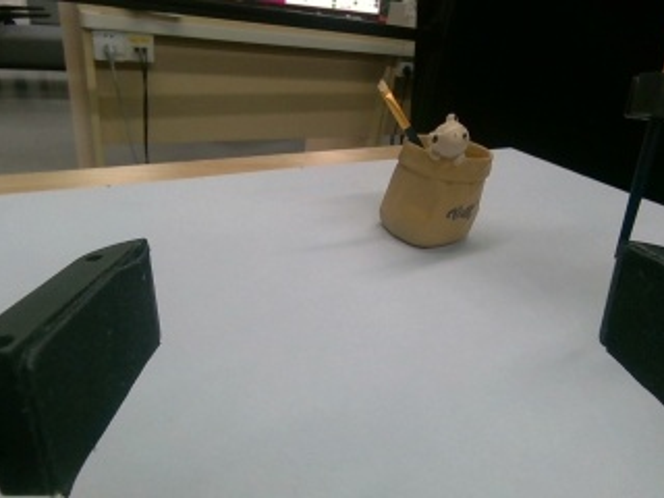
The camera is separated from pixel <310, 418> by 208 millimetres.
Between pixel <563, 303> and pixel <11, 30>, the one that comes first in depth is pixel <563, 303>.
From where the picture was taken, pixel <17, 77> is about 3352 millimetres away.
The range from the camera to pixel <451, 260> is 363 millimetres.
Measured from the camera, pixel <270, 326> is 260 millimetres away.
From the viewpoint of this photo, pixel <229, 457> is 185 millimetres away.
